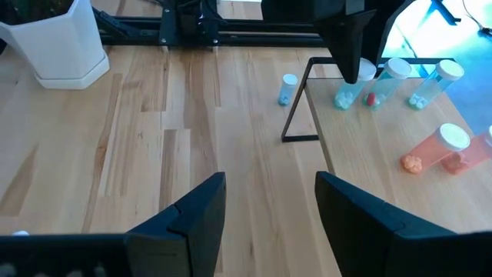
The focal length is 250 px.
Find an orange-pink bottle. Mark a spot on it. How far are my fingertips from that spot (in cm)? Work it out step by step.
Where the fingertips would meet: pixel (274, 181), depth ≈ 10.9 cm
Orange-pink bottle: pixel (448, 141), depth ≈ 21.5 cm
Ahead = object depth - fingertip depth = 21.5 - 10.9 = 10.6 cm
Right of the fingertips ≈ 16.2 cm
Down from the fingertips ≈ -1.6 cm
Distance = √(ahead² + right² + down²) = √(10.6² + 16.2² + (-1.6)²) = 19.4 cm
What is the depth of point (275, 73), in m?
0.538
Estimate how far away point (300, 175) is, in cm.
41.7
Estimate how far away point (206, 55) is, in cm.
54.2
